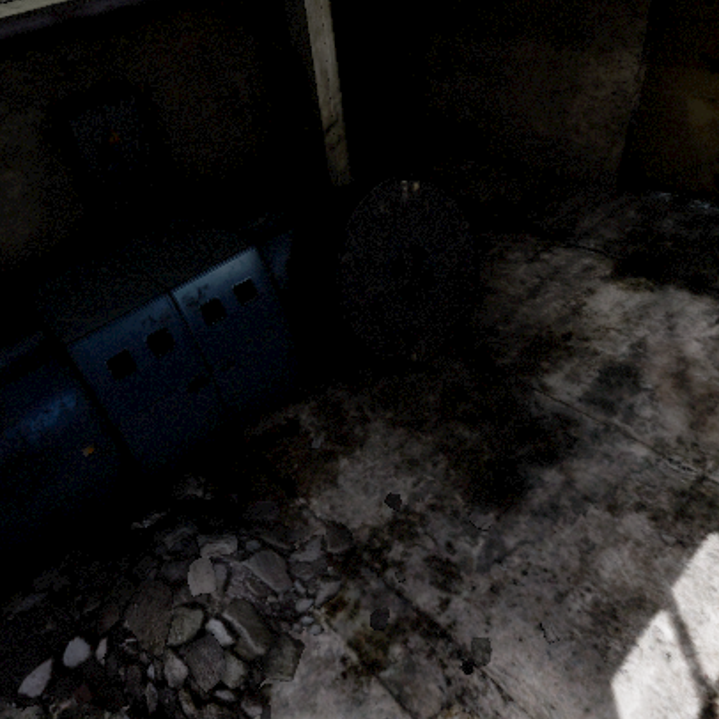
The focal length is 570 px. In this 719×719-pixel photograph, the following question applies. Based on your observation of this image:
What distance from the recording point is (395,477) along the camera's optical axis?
5.78 meters

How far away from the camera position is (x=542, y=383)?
6519mm

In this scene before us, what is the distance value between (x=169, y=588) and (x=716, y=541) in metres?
4.52

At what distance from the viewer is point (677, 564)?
16.2 feet

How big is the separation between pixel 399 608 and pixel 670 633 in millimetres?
2009

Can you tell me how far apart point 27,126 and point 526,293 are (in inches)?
313

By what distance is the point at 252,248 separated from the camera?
582 cm

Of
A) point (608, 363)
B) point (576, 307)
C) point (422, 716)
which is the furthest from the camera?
point (576, 307)

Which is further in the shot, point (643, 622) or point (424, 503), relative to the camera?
point (424, 503)

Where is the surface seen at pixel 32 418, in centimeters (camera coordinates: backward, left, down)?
(-483, 288, 51)

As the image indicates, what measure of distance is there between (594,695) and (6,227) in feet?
32.0

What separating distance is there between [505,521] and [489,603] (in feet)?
2.52

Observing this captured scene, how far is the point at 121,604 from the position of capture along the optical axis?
4694 mm

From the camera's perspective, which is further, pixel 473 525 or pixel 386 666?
pixel 473 525

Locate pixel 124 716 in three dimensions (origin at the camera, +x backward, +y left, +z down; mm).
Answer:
(-4403, 1803, 2702)

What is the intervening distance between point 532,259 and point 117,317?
19.1ft

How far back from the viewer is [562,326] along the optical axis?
718 cm

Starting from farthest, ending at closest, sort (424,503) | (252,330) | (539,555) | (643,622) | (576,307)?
(576,307) > (252,330) > (424,503) > (539,555) > (643,622)

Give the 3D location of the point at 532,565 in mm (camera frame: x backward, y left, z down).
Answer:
(-5016, -1429, 1712)

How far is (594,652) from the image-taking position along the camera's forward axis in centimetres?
450

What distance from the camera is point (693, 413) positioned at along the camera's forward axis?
6.03 meters

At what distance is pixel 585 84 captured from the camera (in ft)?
29.3
